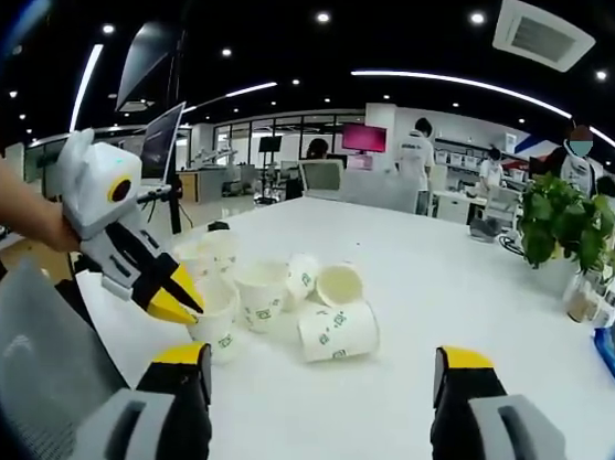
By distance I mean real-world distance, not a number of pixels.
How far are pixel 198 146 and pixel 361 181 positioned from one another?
5.408 meters

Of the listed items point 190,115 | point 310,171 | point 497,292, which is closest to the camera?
point 497,292

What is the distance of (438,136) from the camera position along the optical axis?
398.2 centimetres

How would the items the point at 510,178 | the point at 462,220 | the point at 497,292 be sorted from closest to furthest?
the point at 497,292 < the point at 462,220 < the point at 510,178

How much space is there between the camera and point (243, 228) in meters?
0.741

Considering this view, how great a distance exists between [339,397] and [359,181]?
1168mm

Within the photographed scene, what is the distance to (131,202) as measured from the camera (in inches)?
6.97

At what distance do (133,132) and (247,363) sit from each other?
6.510 meters

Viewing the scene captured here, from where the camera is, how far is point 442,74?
2535mm

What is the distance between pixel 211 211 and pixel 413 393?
4178mm

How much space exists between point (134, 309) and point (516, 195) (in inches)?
127.12

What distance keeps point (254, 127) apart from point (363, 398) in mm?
5914

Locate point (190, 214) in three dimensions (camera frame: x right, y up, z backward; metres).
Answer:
(-2.021, 0.275, -3.653)

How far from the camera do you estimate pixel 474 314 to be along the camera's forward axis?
31.5 centimetres

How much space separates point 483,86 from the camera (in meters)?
2.339

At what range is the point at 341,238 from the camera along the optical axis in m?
0.683

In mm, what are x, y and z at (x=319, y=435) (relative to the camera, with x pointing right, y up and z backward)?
(8, -187, -151)

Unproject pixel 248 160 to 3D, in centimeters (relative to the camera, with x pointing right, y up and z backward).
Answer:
(-142.1, 167.7, -532.6)

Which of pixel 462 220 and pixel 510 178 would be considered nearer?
pixel 462 220

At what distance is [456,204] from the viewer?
234.8cm

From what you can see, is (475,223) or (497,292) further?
(475,223)

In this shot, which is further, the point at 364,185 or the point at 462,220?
the point at 462,220

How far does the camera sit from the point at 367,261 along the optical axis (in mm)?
530
